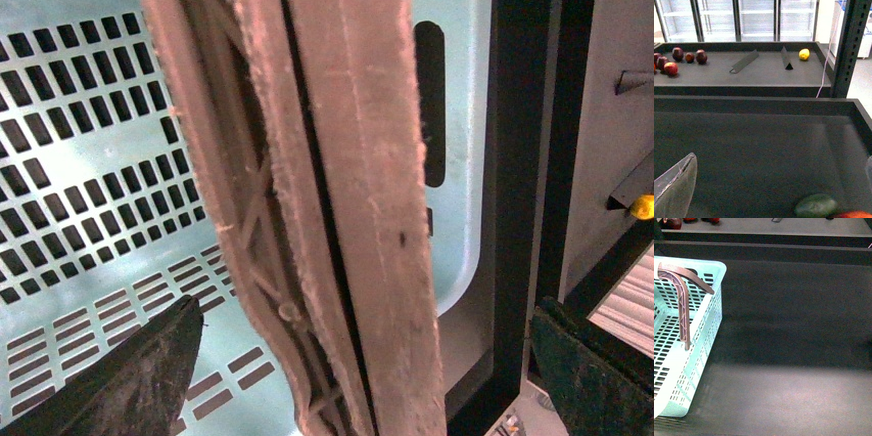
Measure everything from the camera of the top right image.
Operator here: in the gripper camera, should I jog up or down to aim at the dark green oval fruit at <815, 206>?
Down
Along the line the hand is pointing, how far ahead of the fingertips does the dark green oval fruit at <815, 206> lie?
~226 millimeters
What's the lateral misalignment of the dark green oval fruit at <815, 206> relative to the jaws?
Right: 109 millimeters
